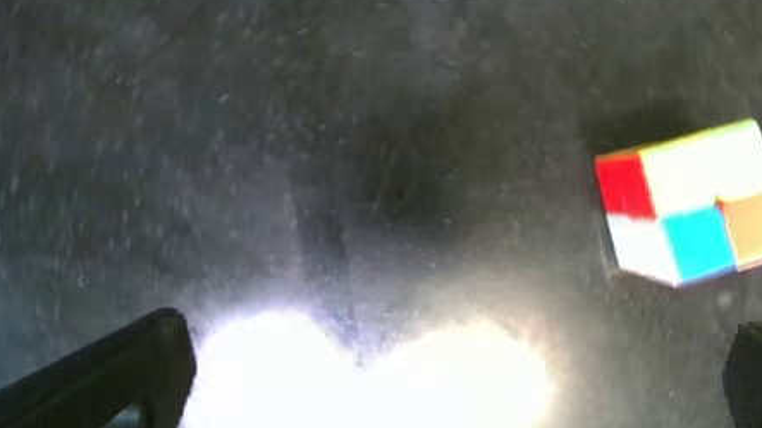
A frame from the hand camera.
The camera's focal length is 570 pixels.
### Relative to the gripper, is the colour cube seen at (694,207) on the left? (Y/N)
N

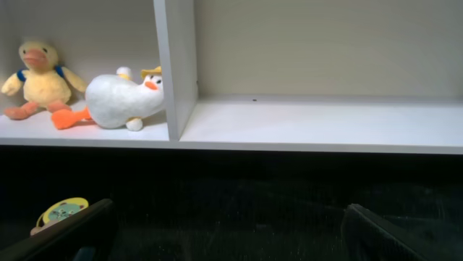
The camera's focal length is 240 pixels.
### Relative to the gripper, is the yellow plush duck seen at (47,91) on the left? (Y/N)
Y

